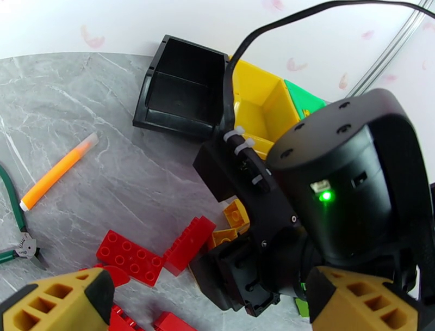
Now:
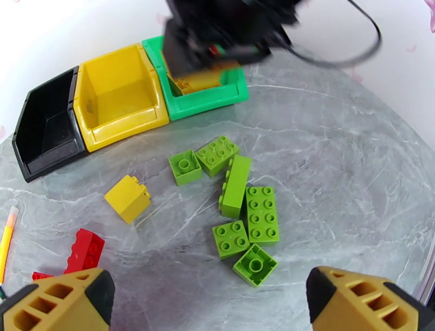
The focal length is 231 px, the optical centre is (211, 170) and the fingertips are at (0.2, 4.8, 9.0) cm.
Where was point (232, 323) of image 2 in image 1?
out of view
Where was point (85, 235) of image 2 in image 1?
[208, 226]
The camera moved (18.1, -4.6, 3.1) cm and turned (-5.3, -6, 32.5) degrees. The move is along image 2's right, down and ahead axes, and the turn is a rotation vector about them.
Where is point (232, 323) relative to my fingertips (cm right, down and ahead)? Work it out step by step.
In image 1: out of view, so can't triangulate
Depth by eye ≈ 18.7 cm
Right of the camera ≈ 2.1 cm
Down from the camera ≈ 15.1 cm
From the fingertips = (right, down, depth) - fingertips = (2.1, 15.1, 18.7) - (0.2, 4.8, 9.0) = (1.9, 10.3, 9.7) cm
Between the fingers? no
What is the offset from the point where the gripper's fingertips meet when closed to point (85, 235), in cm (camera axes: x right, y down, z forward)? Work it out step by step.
In image 1: (208, 226)
Lens distortion: too large to triangulate
Depth by eye ≈ 20.9 cm
Right of the camera ≈ -13.4 cm
Down from the camera ≈ 6.9 cm
From the fingertips = (right, down, depth) - fingertips = (-13.4, 6.9, 20.9) - (0.2, 4.8, 9.0) = (-13.6, 2.1, 11.9) cm
Between the fingers? no
